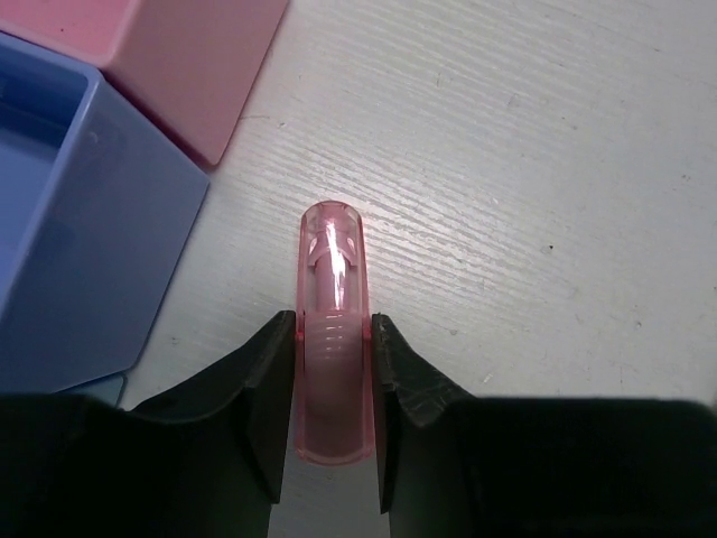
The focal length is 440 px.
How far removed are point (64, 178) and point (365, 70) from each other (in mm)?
110

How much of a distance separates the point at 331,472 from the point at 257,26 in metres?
0.15

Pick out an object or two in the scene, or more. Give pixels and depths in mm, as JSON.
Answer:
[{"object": "pink tray", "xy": [192, 67], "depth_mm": 112}, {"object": "blue tray", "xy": [78, 224], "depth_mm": 93}]

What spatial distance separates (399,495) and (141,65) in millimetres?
97

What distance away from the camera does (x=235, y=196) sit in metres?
0.15

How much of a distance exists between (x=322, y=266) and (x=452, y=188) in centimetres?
5.4

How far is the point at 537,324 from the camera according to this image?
6.02 inches

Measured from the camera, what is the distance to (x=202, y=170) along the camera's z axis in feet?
0.51

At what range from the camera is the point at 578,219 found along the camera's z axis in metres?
0.15

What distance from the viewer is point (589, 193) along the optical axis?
0.510 feet

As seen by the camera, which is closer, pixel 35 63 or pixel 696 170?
pixel 35 63

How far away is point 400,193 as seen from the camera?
155 millimetres

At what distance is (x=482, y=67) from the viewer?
0.16 m

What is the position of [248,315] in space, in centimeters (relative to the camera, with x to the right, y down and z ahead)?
(-3.5, 1.5, 15.2)

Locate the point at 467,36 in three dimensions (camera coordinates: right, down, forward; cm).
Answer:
(4.3, -8.6, 15.8)

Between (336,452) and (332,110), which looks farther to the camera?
(332,110)

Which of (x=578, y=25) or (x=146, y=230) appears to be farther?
(x=578, y=25)

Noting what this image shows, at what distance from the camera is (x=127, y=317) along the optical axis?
0.429 ft
